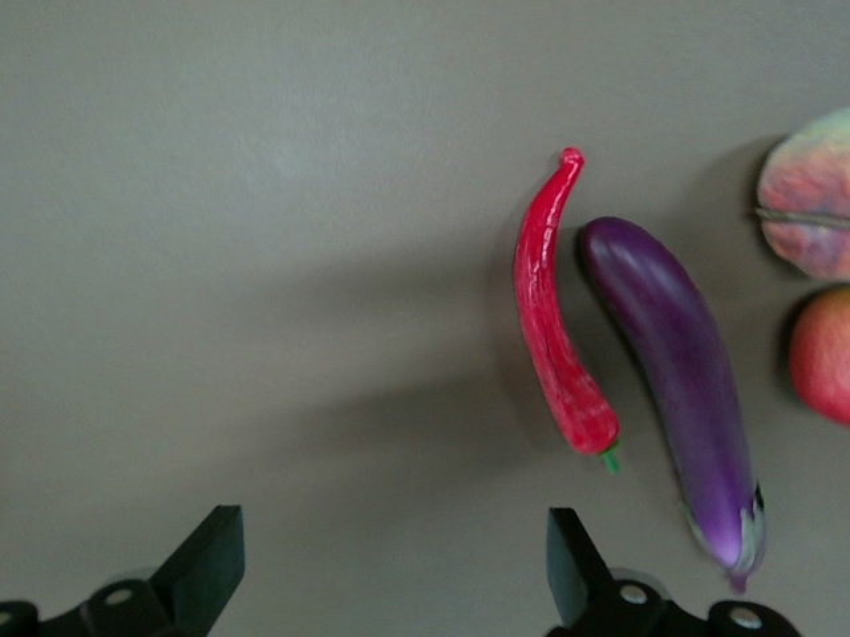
Taken left-right from the claw, the chili at (553, 333) is located 73 millimeters right.
Looking down the gripper's axis, the fingertips are behind the chili at (553, 333) by 102 millimeters.
The gripper's vertical error to the chili at (553, 333), expressed in its own frame, is 49 millimeters up.
